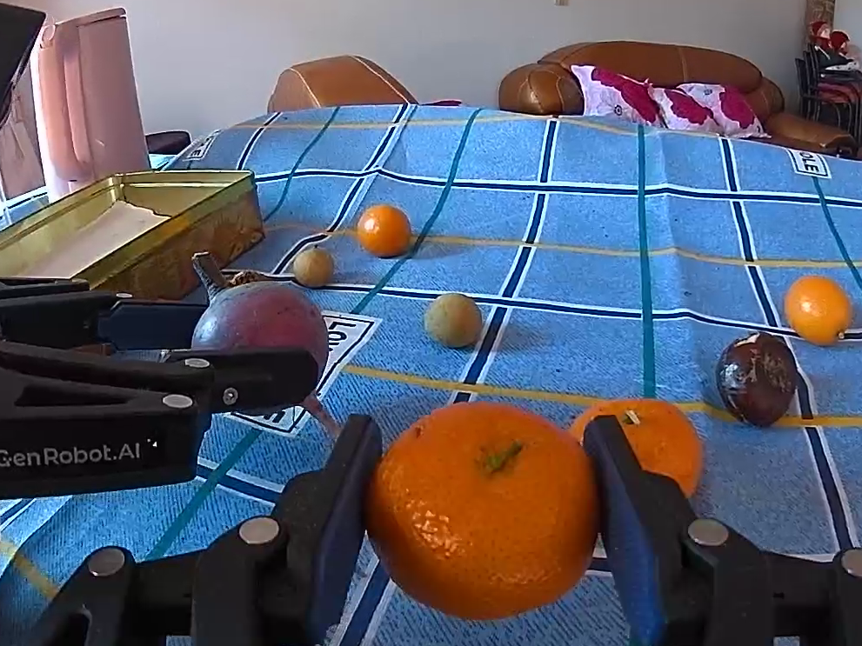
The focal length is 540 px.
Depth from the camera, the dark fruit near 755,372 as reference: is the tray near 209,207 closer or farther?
farther
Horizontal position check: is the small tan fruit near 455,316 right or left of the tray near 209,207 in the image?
right
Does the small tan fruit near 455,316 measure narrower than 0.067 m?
yes
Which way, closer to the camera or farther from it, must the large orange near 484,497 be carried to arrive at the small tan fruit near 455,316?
farther
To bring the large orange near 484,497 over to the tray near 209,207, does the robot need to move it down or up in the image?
up
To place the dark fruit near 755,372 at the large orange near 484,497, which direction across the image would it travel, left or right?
left
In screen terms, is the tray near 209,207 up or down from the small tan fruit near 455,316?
up
